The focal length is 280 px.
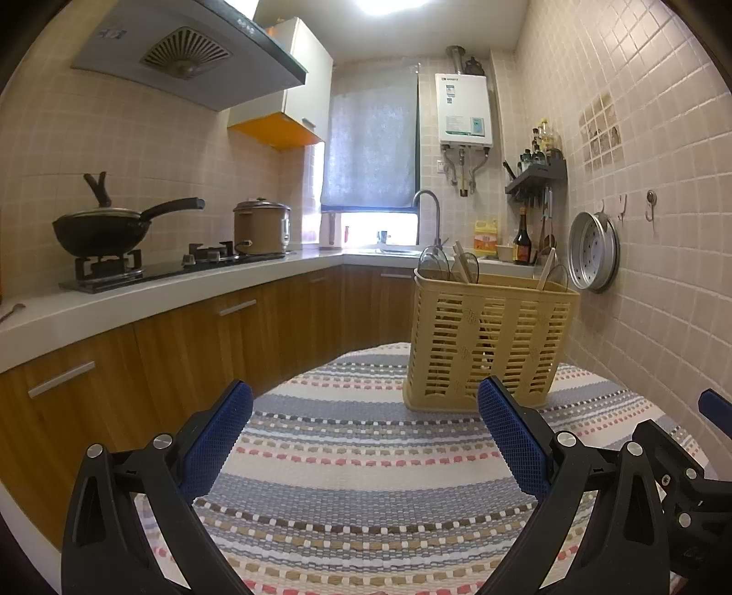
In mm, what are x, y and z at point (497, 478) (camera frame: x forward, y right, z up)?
(191, 114, -152)

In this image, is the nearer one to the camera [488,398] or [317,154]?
[488,398]

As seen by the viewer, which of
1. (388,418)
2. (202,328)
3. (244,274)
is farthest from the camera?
(244,274)

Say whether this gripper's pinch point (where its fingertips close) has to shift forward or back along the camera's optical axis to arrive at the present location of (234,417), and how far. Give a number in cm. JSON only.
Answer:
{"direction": "back", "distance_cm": 4.2}

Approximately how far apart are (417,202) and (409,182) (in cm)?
13.9

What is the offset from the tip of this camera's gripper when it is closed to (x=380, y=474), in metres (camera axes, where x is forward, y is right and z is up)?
(0.075, 0.012, -0.109)

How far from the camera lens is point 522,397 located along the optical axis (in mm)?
286

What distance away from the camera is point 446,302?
26.1 centimetres

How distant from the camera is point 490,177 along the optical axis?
1561 millimetres

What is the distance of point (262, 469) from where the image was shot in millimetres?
197

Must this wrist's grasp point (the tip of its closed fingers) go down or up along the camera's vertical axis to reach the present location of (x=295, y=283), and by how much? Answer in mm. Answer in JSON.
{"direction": "up", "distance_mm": 102}

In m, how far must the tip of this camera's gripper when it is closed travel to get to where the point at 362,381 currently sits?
0.23

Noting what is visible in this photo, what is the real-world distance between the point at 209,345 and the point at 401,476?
0.54 metres

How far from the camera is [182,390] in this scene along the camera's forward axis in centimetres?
48.6

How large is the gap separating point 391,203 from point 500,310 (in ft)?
5.45

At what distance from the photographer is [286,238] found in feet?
4.13

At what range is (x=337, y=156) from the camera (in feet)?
5.85

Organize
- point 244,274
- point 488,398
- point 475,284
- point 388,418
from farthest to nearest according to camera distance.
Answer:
1. point 244,274
2. point 388,418
3. point 475,284
4. point 488,398

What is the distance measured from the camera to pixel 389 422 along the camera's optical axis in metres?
0.28

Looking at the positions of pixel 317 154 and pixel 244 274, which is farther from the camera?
pixel 317 154

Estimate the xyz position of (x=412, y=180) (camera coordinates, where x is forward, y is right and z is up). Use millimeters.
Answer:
(1710, 301, 804)

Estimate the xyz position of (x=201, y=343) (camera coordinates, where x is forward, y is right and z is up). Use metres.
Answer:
(0.545, -0.368, -0.091)

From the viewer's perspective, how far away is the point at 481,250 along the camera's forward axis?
5.334 ft

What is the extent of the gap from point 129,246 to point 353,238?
1.54 m

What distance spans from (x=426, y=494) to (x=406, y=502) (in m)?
0.02

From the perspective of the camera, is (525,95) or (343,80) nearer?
(525,95)

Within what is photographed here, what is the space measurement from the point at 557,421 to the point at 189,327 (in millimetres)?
656
